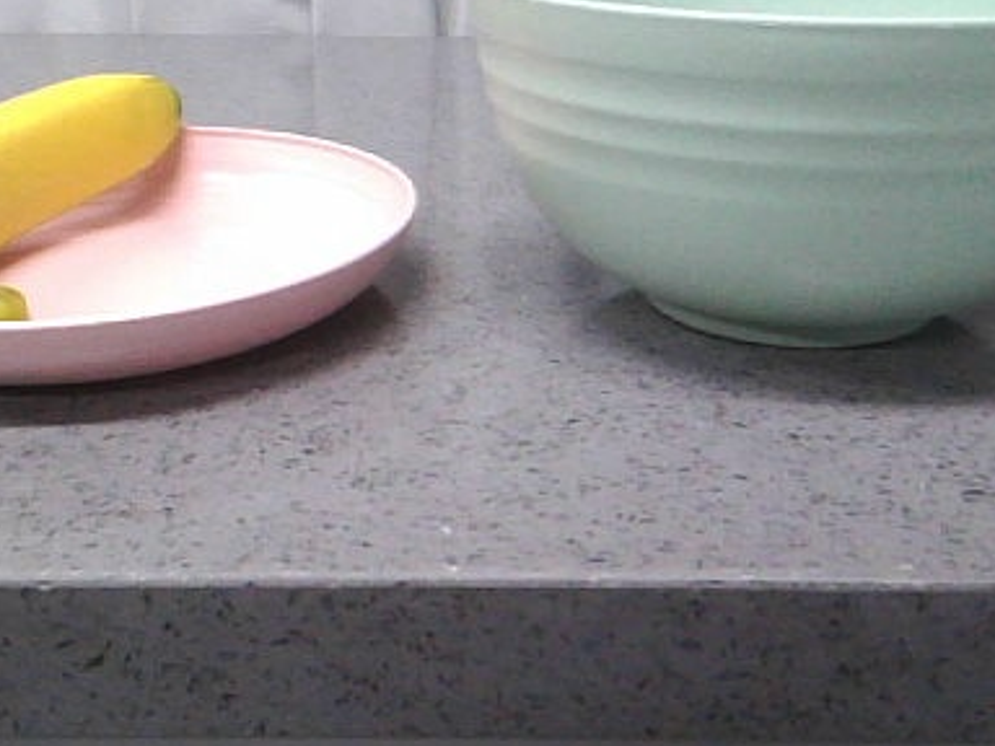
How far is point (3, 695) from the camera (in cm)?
26.2
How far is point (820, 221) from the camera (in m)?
0.291
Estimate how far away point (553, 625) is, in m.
0.254
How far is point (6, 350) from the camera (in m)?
0.298
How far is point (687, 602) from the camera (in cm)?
25.1
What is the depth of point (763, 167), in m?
0.287
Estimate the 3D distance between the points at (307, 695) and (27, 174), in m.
0.217
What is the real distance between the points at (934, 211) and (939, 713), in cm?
11.1
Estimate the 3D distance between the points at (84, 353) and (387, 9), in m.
0.581
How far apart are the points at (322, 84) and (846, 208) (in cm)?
61.2
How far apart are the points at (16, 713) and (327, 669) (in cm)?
6.6
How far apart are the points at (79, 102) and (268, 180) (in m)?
0.072
